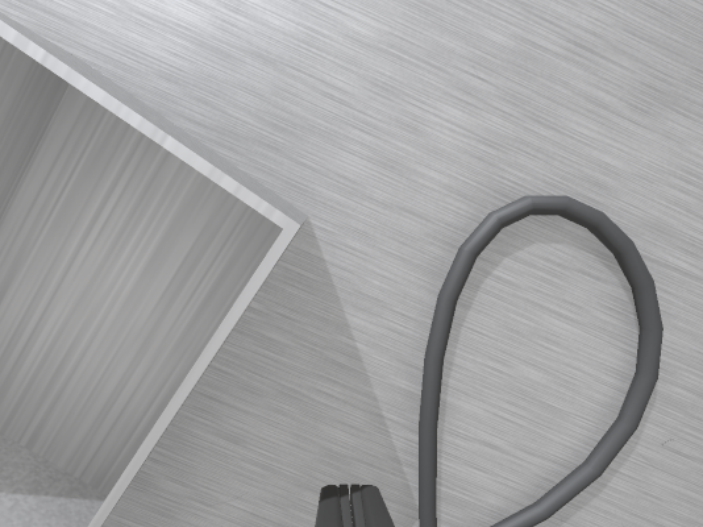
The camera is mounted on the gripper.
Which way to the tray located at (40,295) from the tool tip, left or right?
left
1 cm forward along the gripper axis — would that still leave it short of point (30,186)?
yes
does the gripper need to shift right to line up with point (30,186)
no
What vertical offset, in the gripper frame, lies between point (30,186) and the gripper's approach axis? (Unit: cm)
up: 7.5 cm
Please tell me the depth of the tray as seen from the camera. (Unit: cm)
around 11.7 cm
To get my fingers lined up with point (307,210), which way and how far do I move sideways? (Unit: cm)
left: 1.1 cm
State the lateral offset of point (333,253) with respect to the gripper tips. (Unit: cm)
left: 0.4 cm
